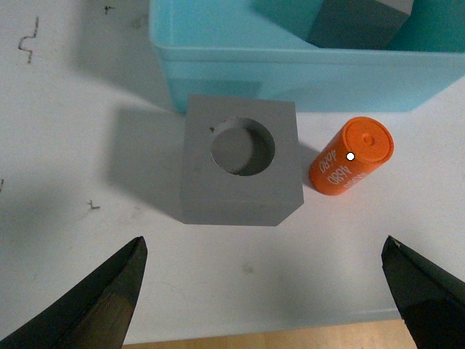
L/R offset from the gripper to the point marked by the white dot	8.6 cm to the right
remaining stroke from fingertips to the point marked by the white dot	13.3 cm
